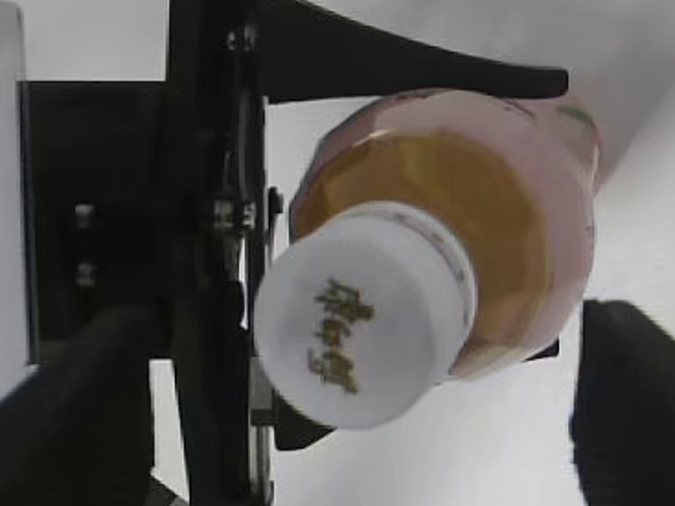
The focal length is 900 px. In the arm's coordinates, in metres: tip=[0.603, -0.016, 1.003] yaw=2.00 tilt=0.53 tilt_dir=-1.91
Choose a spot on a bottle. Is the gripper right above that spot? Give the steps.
Bottle: pixel (436, 260)
Where the gripper would land: (365, 369)
Gap right in the picture ≈ 0.008 m
Gap up in the picture ≈ 0.015 m
Picture right, in the arm's axes = (cos(yaw), sin(yaw)) = (cos(2.00), sin(2.00)) = (-0.416, 0.909)
Picture up, in the arm's axes = (-sin(yaw), cos(yaw)) = (-0.909, -0.416)
Move = gap right × picture right + gap up × picture up = 0.008 × (-0.416, 0.909) + 0.015 × (-0.909, -0.416) = (-0.017, 0.001) m
Target = tip + move = (0.603, -0.016) + (-0.017, 0.001) = (0.586, -0.015) m
Length of the move = √((-0.017)² + 0.001²) = 0.017 m
Lined up (within 0.02 m)? 0.017 < 0.02, so yes
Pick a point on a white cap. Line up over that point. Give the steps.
White cap: pixel (366, 304)
Where the gripper would land: (365, 369)
Gap right in the picture ≈ 0.001 m
Gap up in the picture ≈ 0.009 m
Picture right, in the arm's axes = (cos(yaw), sin(yaw)) = (cos(2.00), sin(2.00)) = (-0.416, 0.909)
Picture up, in the arm's axes = (-sin(yaw), cos(yaw)) = (-0.909, -0.416)
Move = gap right × picture right + gap up × picture up = 0.001 × (-0.416, 0.909) + 0.009 × (-0.909, -0.416) = (-0.009, -0.003) m
Target = tip + move = (0.603, -0.016) + (-0.009, -0.003) = (0.594, -0.019) m
Length of the move = √((-0.009)² + (-0.003)²) = 0.009 m
Lined up already (within 0.02 m)? 0.009 < 0.02, so yes
